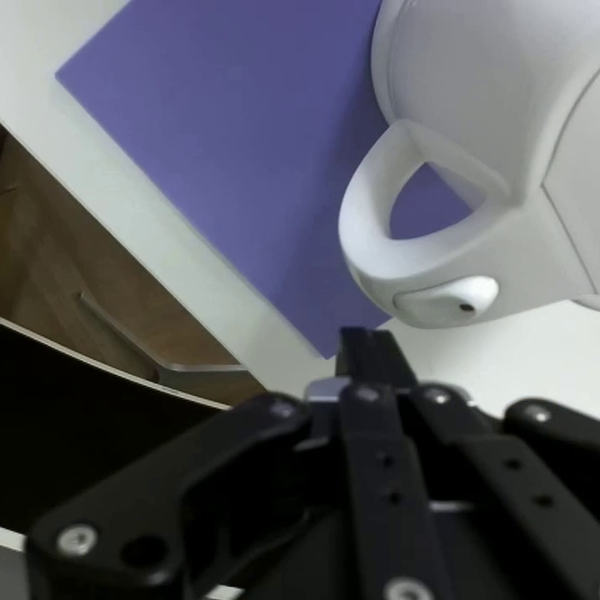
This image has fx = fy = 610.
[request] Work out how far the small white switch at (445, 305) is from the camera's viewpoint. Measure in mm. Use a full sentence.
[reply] The z-distance from the camera to the small white switch at (445, 305) is 218 millimetres.
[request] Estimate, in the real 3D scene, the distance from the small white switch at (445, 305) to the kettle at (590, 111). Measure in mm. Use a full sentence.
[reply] Measured point to point, the small white switch at (445, 305) and the kettle at (590, 111) are 76 millimetres apart.
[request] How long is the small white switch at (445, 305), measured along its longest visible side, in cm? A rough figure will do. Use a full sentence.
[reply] The longest visible dimension of the small white switch at (445, 305) is 4 centimetres.
